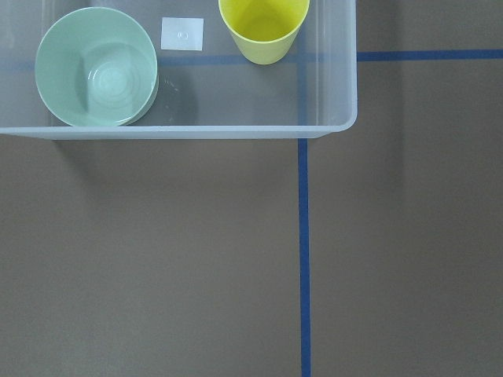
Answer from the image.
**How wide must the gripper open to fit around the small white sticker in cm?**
4.5 cm

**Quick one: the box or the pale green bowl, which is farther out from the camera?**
The pale green bowl

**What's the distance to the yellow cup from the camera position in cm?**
38.7 cm

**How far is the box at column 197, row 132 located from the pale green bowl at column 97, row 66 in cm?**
16.8 cm

